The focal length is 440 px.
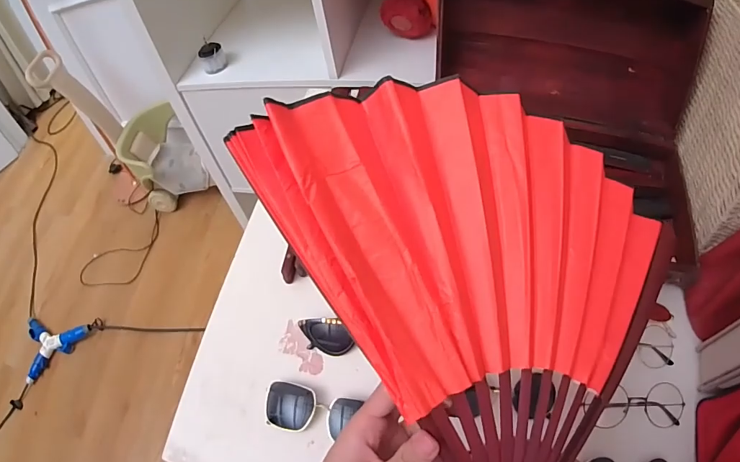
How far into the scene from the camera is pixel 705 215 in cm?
46.6

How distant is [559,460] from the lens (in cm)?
24.6

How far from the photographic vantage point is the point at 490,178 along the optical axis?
0.939 ft

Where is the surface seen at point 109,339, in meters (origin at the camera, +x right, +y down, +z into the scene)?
(-0.886, 0.379, 1.288)

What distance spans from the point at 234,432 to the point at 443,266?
0.339 m

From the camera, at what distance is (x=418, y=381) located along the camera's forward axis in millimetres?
228

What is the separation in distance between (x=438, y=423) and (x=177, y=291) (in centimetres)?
132.3

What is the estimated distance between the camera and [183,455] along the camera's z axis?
42.5 centimetres

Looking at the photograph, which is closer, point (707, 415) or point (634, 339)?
point (634, 339)

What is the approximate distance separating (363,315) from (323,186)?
0.073 m

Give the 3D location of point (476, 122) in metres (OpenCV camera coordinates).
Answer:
(0.072, -0.073, 0.286)

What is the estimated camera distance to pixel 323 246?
0.751 ft

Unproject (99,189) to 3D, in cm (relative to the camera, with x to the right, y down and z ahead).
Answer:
(-118.8, -17.9, 167.5)

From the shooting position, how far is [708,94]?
1.495 ft

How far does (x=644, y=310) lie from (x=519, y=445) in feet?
0.531

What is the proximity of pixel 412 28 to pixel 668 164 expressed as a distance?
0.492 meters

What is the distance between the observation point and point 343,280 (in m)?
0.227

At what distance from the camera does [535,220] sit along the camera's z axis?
0.980 feet

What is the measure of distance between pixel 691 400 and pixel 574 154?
1.112 ft
